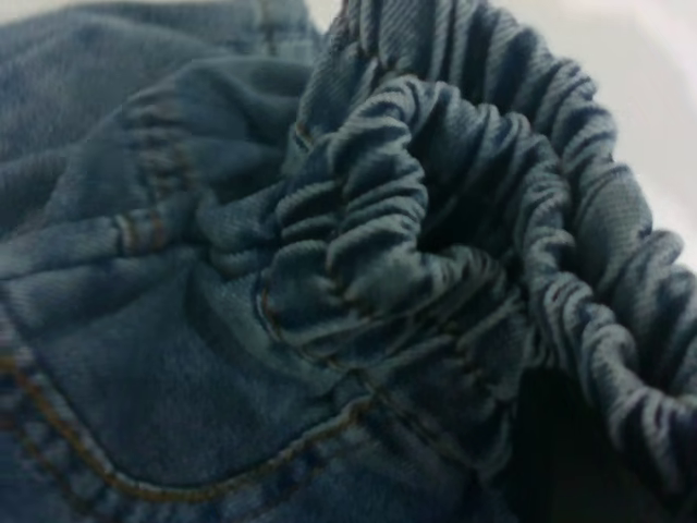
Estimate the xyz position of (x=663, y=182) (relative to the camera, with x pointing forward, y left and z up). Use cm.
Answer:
(32.4, -14.8, 4.2)

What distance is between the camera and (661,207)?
31.9cm

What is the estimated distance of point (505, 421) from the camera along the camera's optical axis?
0.470 feet

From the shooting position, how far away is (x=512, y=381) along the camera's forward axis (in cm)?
13.7

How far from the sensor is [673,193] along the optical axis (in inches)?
12.83

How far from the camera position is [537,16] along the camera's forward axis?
31.1 centimetres

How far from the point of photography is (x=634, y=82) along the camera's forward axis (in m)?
0.334

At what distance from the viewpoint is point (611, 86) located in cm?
32.4

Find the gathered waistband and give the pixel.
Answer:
(436, 218)

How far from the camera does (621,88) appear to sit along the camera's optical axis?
328 millimetres
